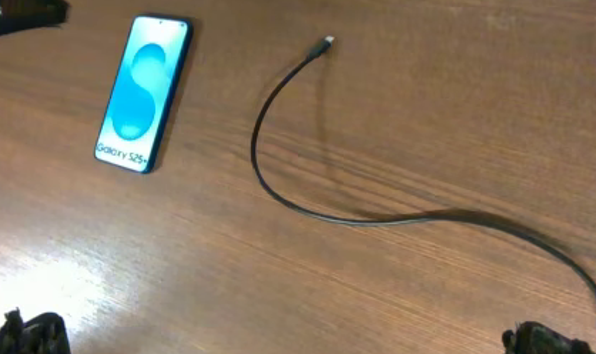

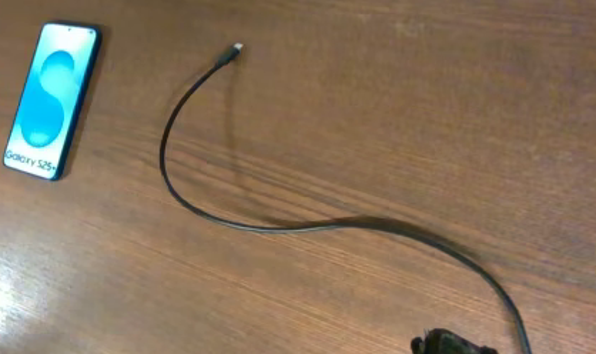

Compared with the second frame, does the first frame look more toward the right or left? Left
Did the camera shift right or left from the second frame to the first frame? Left
